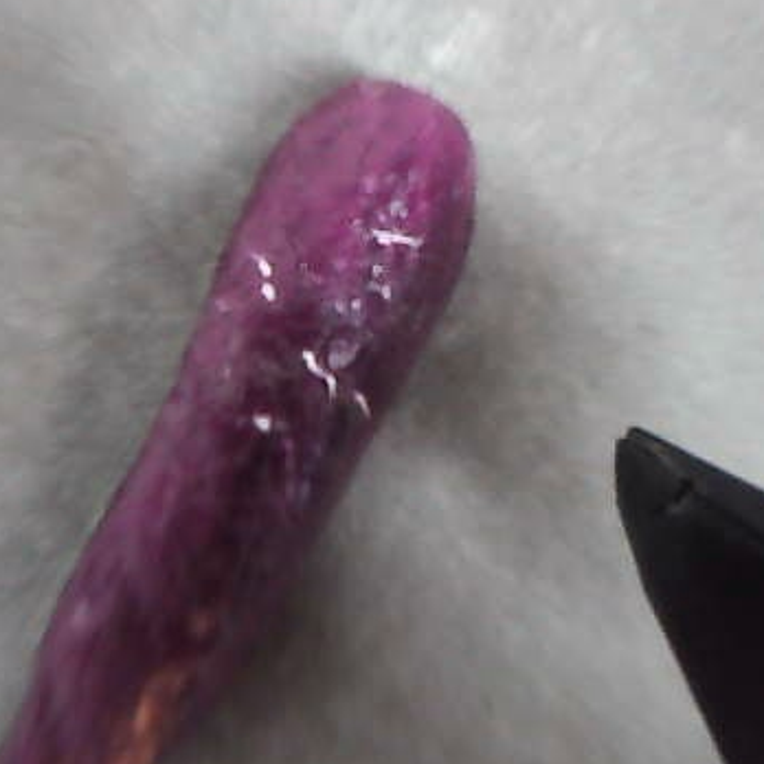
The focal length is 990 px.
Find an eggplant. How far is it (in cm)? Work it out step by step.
Position in the image: (301, 420)
Opposite edges: (155, 419), (332, 502)
Size in pixels = √((332 - 155)² + (502 - 419)²) = 195 px
True size ≈ 3.5 cm
Distance from the camera = focal length · true size / size in pixels = 990 · 3.5 / 195 = 17.8 cm
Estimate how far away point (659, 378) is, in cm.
19.5
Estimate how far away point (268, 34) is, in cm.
22.1
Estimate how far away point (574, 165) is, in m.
0.205
